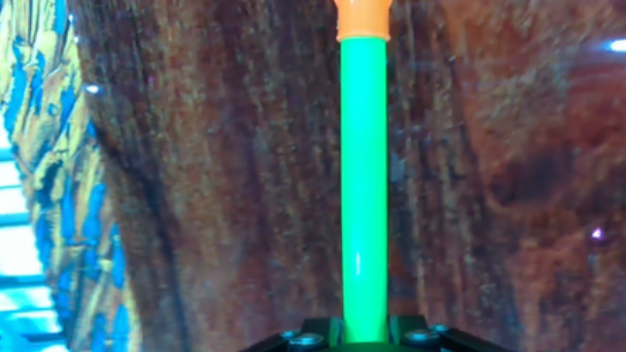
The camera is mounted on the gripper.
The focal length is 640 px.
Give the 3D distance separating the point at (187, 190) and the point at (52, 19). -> 12 centimetres.
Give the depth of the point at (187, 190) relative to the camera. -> 39 centimetres.
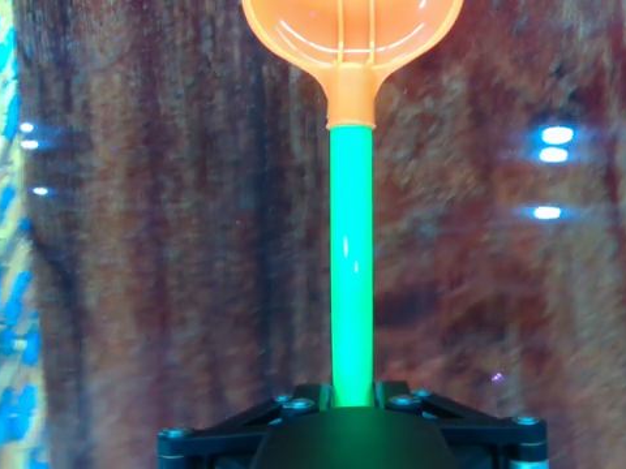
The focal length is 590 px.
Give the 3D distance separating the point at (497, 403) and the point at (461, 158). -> 17 centimetres.
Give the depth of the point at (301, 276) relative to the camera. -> 40 centimetres.
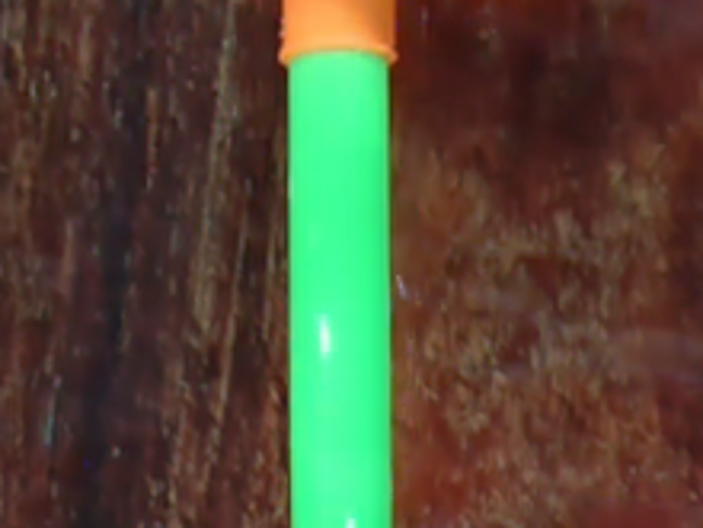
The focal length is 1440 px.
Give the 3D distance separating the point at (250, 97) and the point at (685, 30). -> 11 centimetres.
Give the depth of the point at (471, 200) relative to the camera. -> 35 centimetres.
